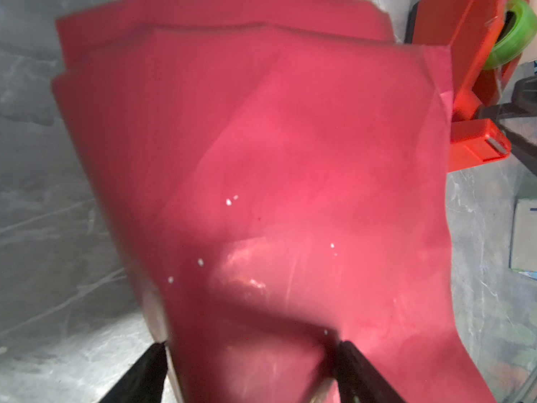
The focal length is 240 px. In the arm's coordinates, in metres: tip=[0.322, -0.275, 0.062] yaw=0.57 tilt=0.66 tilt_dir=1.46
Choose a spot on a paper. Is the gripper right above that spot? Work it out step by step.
Paper: at (296, 125)
Spot straight below the gripper: (252, 357)
Error right in the image ≈ -0.003 m
Error up in the image ≈ 0.073 m
Image right, in the arm's axes = (cos(yaw), sin(yaw)) = (cos(0.57), sin(0.57)) = (0.842, 0.540)
Image up, in the arm's axes = (-sin(yaw), cos(yaw)) = (-0.540, 0.842)
Move = error right × image right + error up × image up = -0.003 × (0.842, 0.540) + 0.073 × (-0.540, 0.842) = (-0.042, 0.060) m
Goal = tip + move = (0.322, -0.275) + (-0.042, 0.060) = (0.280, -0.215) m
Distance to move = √((-0.042)² + 0.060²) = 0.073 m
Lined up (within 0.02 m)? 0.073 ≥ 0.02, so no
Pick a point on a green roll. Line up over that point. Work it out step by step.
Green roll: at (521, 26)
Spot straight below the gripper: (252, 357)
Error right in the image ≈ 0.225 m
Error up in the image ≈ 0.190 m
Image right, in the arm's axes = (cos(yaw), sin(yaw)) = (cos(0.57), sin(0.57)) = (0.842, 0.540)
Image up, in the arm's axes = (-sin(yaw), cos(yaw)) = (-0.540, 0.842)
Move = error right × image right + error up × image up = 0.225 × (0.842, 0.540) + 0.190 × (-0.540, 0.842) = (0.087, 0.281) m
Goal = tip + move = (0.322, -0.275) + (0.087, 0.281) = (0.409, 0.006) m
Distance to move = √(0.087² + 0.281²) = 0.294 m
Lined up already (within 0.02 m)? 0.294 ≥ 0.02, so no
